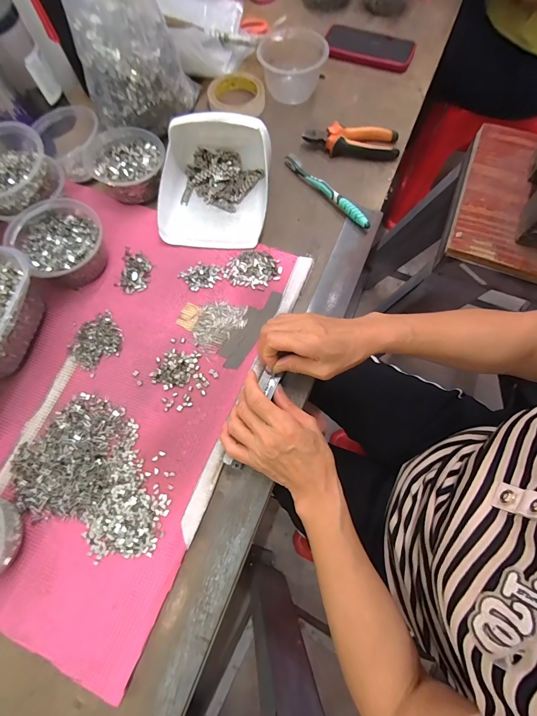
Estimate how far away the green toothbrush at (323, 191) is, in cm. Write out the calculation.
Opposite edges: (285, 156), (370, 227)
Physical size parallel to the image plane ≈ 17.0 cm
Apparent size = sqrt((370 - 285)^2 + (227 - 156)^2) = 111 px
Focal length ≈ 320 px
Depth = focal length * physical size / apparent size = 320 * 17.0 / 111 = 49.0 cm
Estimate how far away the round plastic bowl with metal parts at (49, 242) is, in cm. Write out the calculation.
Opposite edges: (3, 242), (104, 241)
Physical size parallel to the image plane ≈ 13.7 cm
Apparent size = sqrt((104 - 3)^2 + (242 - 241)^2) = 101 px
Depth = focal length * physical size / apparent size = 320 * 13.7 / 101 = 43.4 cm
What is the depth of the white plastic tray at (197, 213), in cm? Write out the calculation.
Opposite edges: (213, 112), (213, 248)
Physical size parallel to the image plane ≈ 19.5 cm
Apparent size = 248 - 112 = 136 px
Depth = focal length * physical size / apparent size = 320 * 19.5 / 136 = 45.9 cm
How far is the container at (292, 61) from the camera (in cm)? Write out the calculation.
Opposite edges: (292, 27), (292, 105)
Physical size parallel to the image plane ≈ 13.8 cm
Apparent size = 105 - 27 = 78 px
Depth = focal length * physical size / apparent size = 320 * 13.8 / 78 = 56.6 cm
